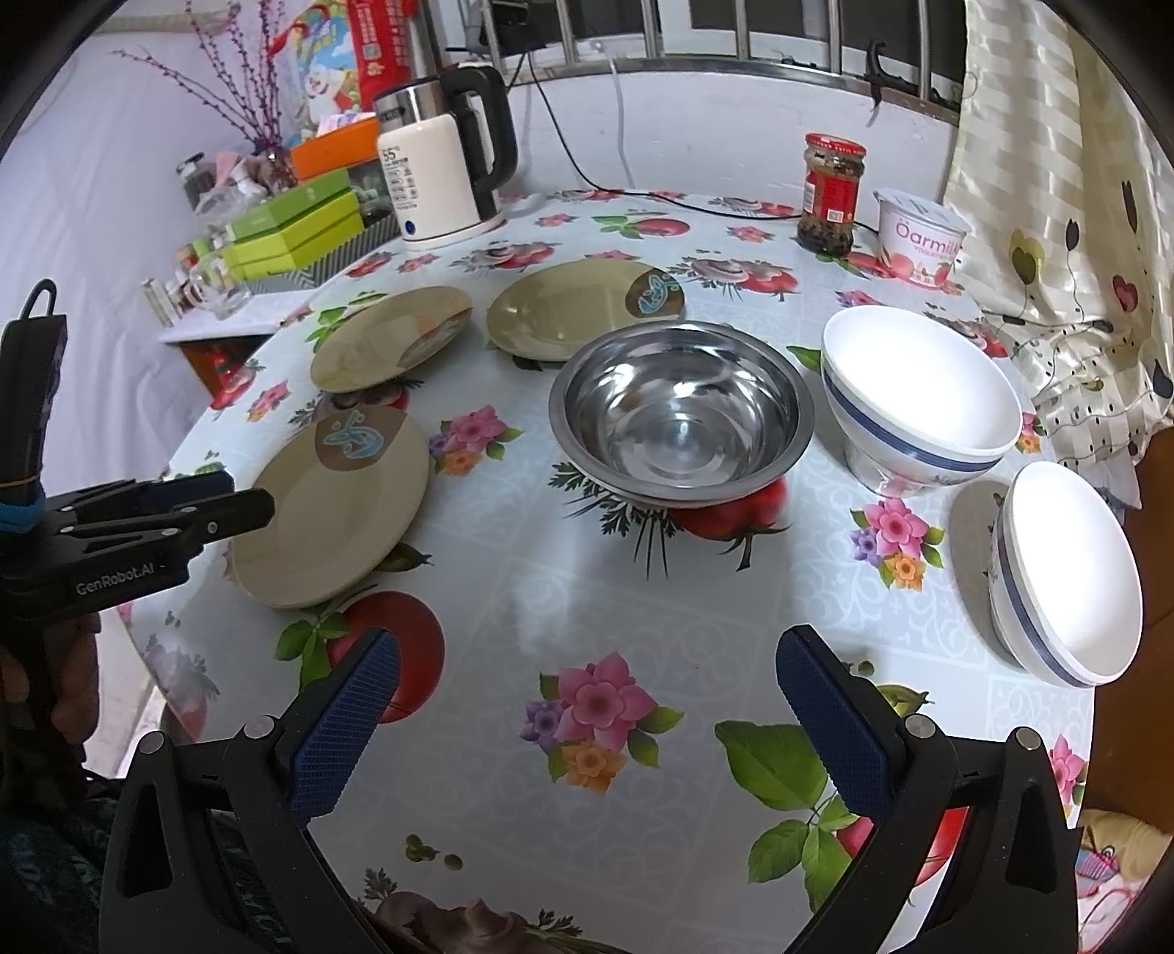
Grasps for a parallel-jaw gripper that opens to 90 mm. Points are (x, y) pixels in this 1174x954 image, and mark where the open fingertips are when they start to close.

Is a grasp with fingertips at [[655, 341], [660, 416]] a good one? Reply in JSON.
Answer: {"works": true}

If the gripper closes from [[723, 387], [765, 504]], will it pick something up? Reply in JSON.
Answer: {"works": false, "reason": "too_narrow"}

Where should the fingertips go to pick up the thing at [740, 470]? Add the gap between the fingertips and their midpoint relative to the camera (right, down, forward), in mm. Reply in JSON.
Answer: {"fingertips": [[663, 434], [818, 446]], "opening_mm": 85, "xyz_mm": [83, -31, 226]}

